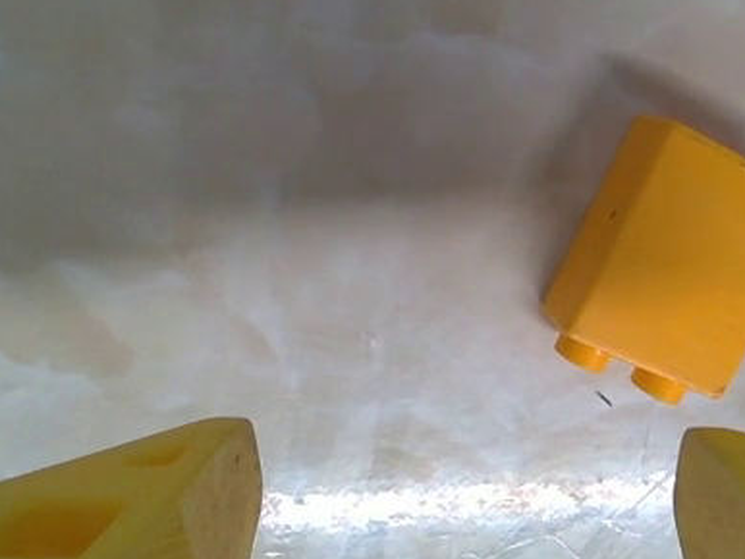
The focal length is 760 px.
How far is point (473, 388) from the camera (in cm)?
13.6
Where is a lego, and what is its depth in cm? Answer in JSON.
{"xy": [689, 239], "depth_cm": 12.1}
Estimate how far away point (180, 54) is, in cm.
11.8
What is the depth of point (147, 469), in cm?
7.6
